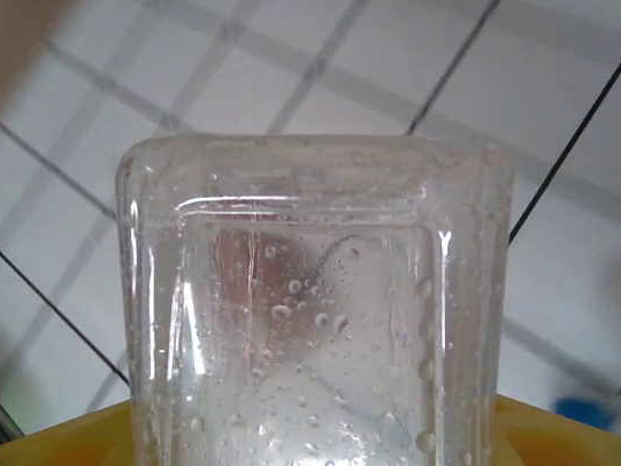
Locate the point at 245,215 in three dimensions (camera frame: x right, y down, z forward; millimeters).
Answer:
(-9, -2, 62)

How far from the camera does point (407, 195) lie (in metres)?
0.061

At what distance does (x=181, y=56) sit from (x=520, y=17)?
0.289 meters

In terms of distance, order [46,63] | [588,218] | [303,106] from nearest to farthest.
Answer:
[588,218] → [303,106] → [46,63]

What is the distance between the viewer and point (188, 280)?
0.061m

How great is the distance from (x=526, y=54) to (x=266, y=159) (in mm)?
330

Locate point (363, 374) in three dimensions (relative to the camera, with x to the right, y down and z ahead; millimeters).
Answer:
(7, 19, 60)

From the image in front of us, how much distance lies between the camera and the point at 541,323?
285mm

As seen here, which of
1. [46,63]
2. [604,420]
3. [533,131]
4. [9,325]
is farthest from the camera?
[46,63]

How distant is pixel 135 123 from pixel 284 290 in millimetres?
412

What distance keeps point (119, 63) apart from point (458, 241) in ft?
1.551

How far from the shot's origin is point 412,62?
0.354m

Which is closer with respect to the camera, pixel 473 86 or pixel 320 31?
pixel 473 86

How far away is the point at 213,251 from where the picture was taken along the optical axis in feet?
0.202

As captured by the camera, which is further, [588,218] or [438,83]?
[438,83]

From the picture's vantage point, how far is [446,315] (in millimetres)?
60

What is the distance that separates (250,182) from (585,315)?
0.935 feet

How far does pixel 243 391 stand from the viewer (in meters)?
0.060

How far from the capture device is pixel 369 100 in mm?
357

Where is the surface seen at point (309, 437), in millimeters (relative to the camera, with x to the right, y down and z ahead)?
(0, 27, 60)

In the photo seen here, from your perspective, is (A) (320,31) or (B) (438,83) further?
(A) (320,31)

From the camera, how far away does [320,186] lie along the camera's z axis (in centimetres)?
6.3

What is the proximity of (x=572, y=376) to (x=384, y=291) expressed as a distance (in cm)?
27.1
